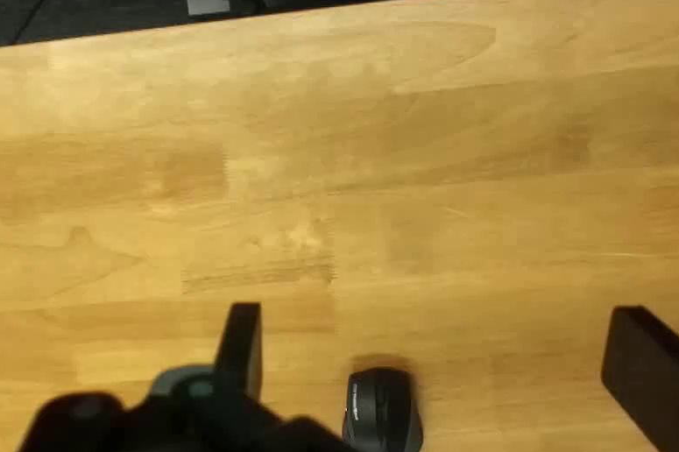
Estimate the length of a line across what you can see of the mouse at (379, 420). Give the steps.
True size: about 6.6 cm
Edge pixels: (344, 420), (420, 420)
Size in the image = 420 - 344 = 76 px
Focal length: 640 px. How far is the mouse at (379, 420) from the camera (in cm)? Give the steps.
Depth = focal length * true size / size in the image = 640 * 6.6 / 76 = 55.6 cm
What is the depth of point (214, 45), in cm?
52.4
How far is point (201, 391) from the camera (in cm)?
11.4
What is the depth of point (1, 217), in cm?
57.0
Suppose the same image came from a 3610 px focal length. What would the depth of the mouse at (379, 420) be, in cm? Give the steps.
Depth = focal length * true size / size in the image = 3610 * 6.6 / 76 = 313.5 cm
